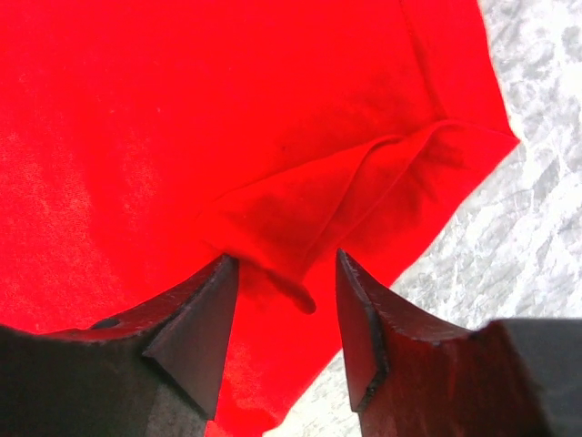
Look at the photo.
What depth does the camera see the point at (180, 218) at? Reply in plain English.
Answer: The point at (180, 218) lies at roughly 0.147 meters from the camera.
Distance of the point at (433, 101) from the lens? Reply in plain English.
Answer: In camera coordinates, the point at (433, 101) has a depth of 0.154 meters.
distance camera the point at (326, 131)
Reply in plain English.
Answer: The point at (326, 131) appears at a camera distance of 0.148 meters.
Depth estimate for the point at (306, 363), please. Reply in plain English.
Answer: The z-distance from the camera to the point at (306, 363) is 0.182 meters.
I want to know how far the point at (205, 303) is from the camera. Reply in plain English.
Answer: The z-distance from the camera to the point at (205, 303) is 0.098 meters.
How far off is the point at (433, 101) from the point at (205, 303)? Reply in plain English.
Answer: In the real scene, the point at (205, 303) and the point at (433, 101) are separated by 0.125 meters, point to point.
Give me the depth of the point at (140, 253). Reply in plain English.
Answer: The range from the camera to the point at (140, 253) is 0.148 meters.
